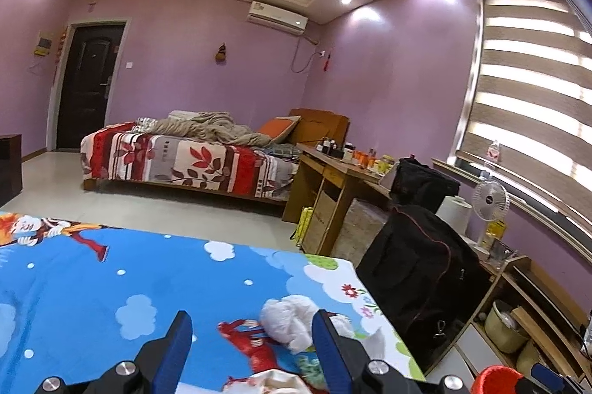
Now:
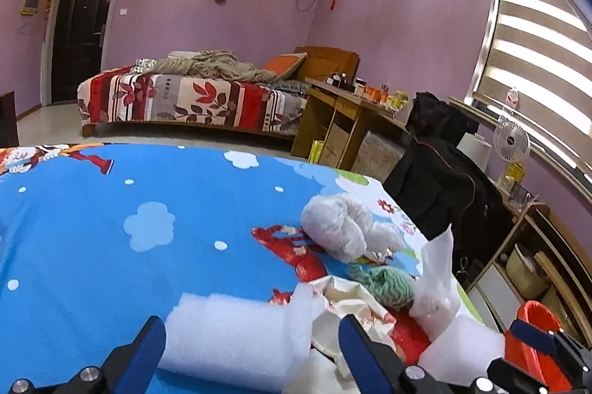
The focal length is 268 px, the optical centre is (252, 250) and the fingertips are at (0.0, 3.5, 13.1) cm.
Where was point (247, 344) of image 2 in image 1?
out of view
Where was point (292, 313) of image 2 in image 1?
out of view
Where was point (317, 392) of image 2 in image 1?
out of view
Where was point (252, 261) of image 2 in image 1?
[215, 352]
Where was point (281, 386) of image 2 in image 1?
out of view
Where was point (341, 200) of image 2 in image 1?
[290, 304]
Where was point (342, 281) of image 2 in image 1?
[281, 373]
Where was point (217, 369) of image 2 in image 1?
out of view
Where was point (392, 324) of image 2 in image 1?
out of view
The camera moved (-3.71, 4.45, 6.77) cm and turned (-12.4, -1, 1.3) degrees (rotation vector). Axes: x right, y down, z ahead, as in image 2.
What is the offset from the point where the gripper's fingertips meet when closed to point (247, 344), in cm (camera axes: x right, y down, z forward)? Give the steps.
In image 1: out of view, so can't triangulate
Depth ≈ 14.6 cm
Right of the camera ≈ -0.3 cm
Down from the camera ≈ 5.4 cm
Offset = (right, down, depth) − fingertips = (-0.3, 5.4, 14.6) − (0.0, 3.5, 13.1) = (-0.3, 1.9, 1.5) cm
Is that point where the fingertips would close? no
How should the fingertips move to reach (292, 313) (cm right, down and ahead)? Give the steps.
In image 1: out of view, so can't triangulate
Depth ≈ 14.8 cm
Right of the camera ≈ 2.3 cm
Down from the camera ≈ 3.6 cm
Offset = (right, down, depth) − fingertips = (2.3, 3.6, 14.8) − (0.0, 3.5, 13.1) = (2.3, 0.1, 1.7) cm
Is that point where the fingertips would close? no
